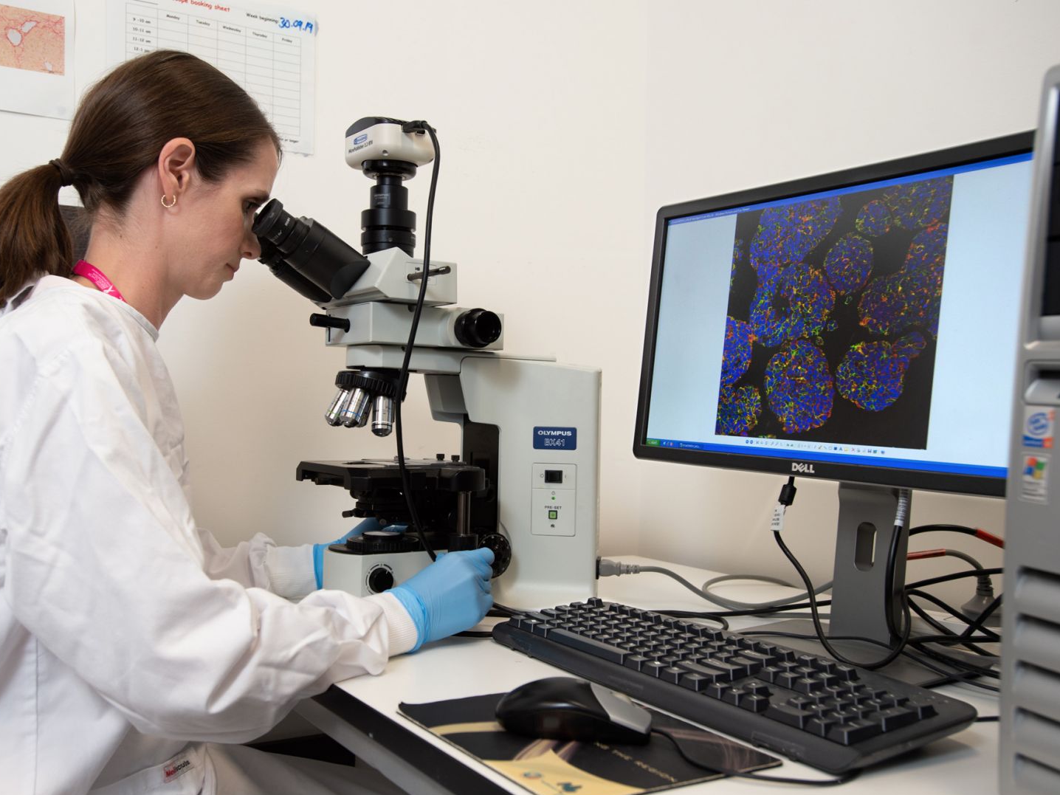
Prompt: From the camera, how far is the monitor stand @ 866,587?
Response: 1.15 m.

Prompt: Range to the microscope @ 465,387?
Response: It's roughly 1.37 m from the lens.

Prompt: Looking at this photo, would you say point 279,90 is nearer to the camera than the computer monitor @ 846,342? (yes/no)
Response: No.

Prompt: What depth would a depth sensor at the camera report for the keyboard @ 739,683?
Response: 0.96 m.

Prompt: Depth reading at the blue nitrile glove @ 448,593?
Response: I'd estimate 1.17 m.

Prompt: I need the actual distance from the monitor stand @ 866,587 to the microscope @ 465,387, not the on-screen one.
Response: Looks like 0.50 m.

